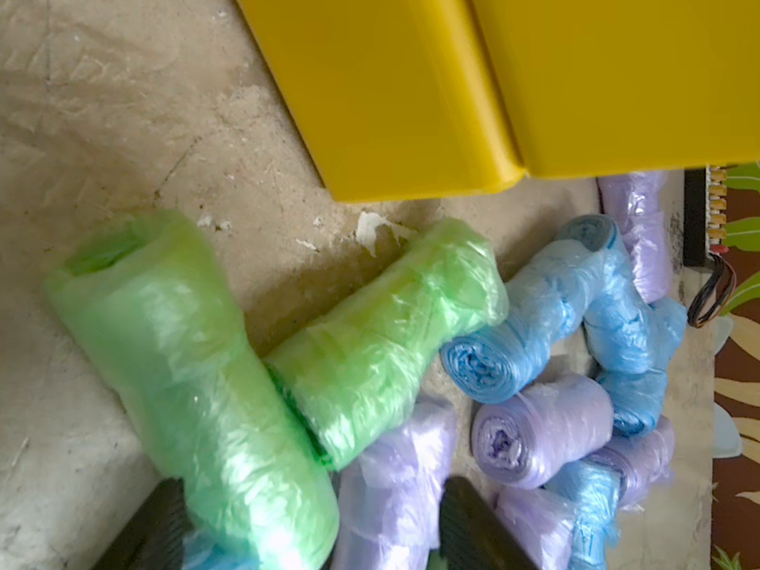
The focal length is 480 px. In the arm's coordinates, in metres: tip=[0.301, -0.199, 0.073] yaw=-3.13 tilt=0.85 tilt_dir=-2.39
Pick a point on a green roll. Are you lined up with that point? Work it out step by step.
Green roll: at (187, 380)
Where the gripper would land if lowered straight down: (234, 456)
Error right in the picture ≈ -0.013 m
Error up in the picture ≈ 0.020 m
Picture right, in the arm's axes = (cos(yaw), sin(yaw)) = (cos(-3.13), sin(-3.13)) = (-1.000, -0.012)
Picture up, in the arm's axes = (-sin(yaw), cos(yaw)) = (0.012, -1.000)
Move = error right × picture right + error up × picture up = -0.013 × (-1.000, -0.012) + 0.020 × (0.012, -1.000) = (0.013, -0.020) m
Goal = tip + move = (0.301, -0.199) + (0.013, -0.020) = (0.314, -0.219) m
Distance to move = √(0.013² + (-0.020)²) = 0.024 m
Lined up (within 0.02 m)? 0.024 ≥ 0.02, so no
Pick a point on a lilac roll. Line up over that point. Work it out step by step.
Lilac roll: at (386, 518)
Where the gripper would land if lowered straight down: (234, 456)
Error right in the picture ≈ 0.061 m
Error up in the picture ≈ -0.035 m
Picture right, in the arm's axes = (cos(yaw), sin(yaw)) = (cos(-3.13), sin(-3.13)) = (-1.000, -0.012)
Picture up, in the arm's axes = (-sin(yaw), cos(yaw)) = (0.012, -1.000)
Move = error right × picture right + error up × picture up = 0.061 × (-1.000, -0.012) + (-0.035) × (0.012, -1.000) = (-0.061, 0.034) m
Goal = tip + move = (0.301, -0.199) + (-0.061, 0.034) = (0.240, -0.165) m
Distance to move = √((-0.061)² + 0.034²) = 0.070 m
Lined up already (within 0.02 m)? 0.070 ≥ 0.02, so no
